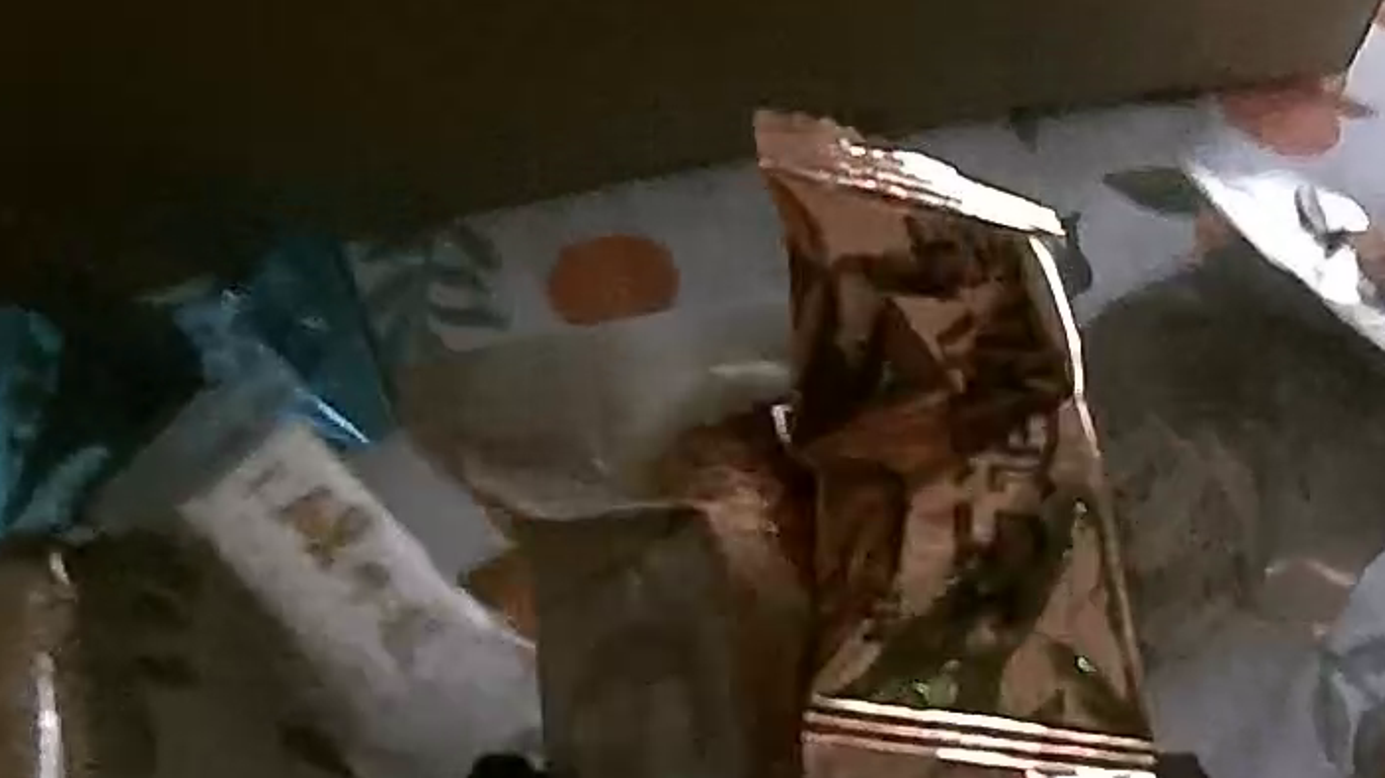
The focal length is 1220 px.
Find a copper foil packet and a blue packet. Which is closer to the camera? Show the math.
Copper foil packet: at (953, 506), depth ≈ 11.0 cm
Blue packet: at (162, 386), depth ≈ 15.5 cm
Compare the depths: 11.0 < 15.5
Closer to the camera: copper foil packet
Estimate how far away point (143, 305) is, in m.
0.161
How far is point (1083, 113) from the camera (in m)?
0.219
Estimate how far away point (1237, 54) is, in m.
0.217
